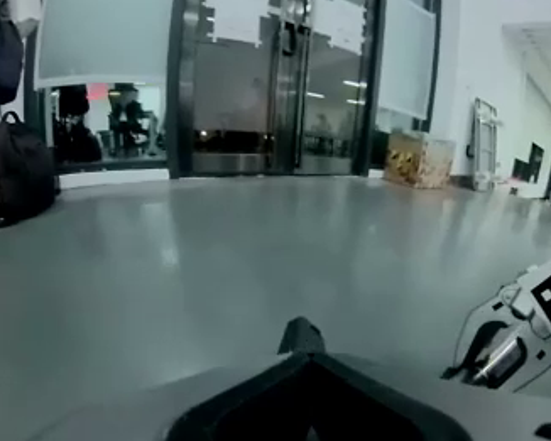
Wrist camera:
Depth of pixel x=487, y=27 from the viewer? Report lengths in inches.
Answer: 80.9 in or so.
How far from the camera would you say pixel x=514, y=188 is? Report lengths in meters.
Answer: That's 2.736 m.
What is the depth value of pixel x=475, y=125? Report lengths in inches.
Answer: It's roughly 92.2 in from the lens.
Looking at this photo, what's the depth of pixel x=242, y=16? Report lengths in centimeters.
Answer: Its depth is about 151.7 cm.
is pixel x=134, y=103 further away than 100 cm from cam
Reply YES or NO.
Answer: YES.
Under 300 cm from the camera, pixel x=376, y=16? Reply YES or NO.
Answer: YES.
